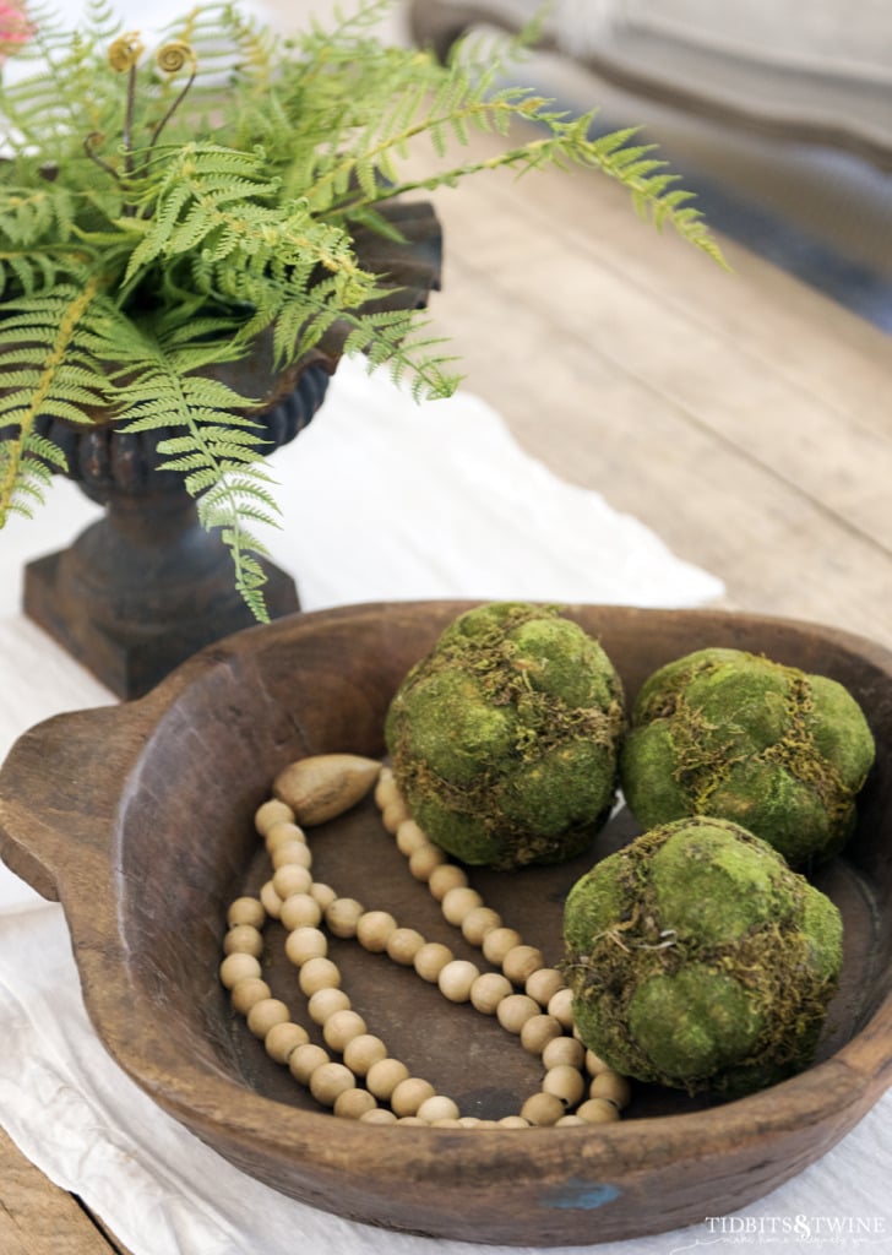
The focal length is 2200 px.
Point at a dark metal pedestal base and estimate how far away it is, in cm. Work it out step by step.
Pixel: (137, 619)
Edge pixels: (27, 614), (295, 612)
Apparent size = √((295 - 27)² + (614 - 612)²) = 268 px
Actual size ≈ 12.7 cm
Distance from the camera = focal length · actual size / apparent size = 2200 · 12.7 / 268 = 104.3 cm
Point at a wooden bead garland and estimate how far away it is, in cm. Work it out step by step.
Pixel: (434, 962)
Edge pixels: (239, 898), (619, 1109)
Apparent size = √((619 - 239)² + (1109 - 898)²) = 435 px
Actual size ≈ 16.6 cm
Distance from the camera = focal length · actual size / apparent size = 2200 · 16.6 / 435 = 84.0 cm
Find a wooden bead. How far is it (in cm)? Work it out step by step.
Pixel: (325, 784)
Edge pixels: (277, 797), (379, 771)
Apparent size = √((379 - 277)² + (797 - 771)²) = 105 px
Actual size ≈ 4.4 cm
Distance from the camera = focal length · actual size / apparent size = 2200 · 4.4 / 105 = 92.2 cm
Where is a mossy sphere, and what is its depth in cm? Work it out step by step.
Pixel: (701, 959)
Edge pixels: (583, 876), (817, 1042)
Apparent size = √((817 - 583)² + (1042 - 876)²) = 287 px
Actual size ≈ 9.8 cm
Distance from the camera = focal length · actual size / apparent size = 2200 · 9.8 / 287 = 75.1 cm
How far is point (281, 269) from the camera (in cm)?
87.0
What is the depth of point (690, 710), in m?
0.843
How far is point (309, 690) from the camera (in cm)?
93.1
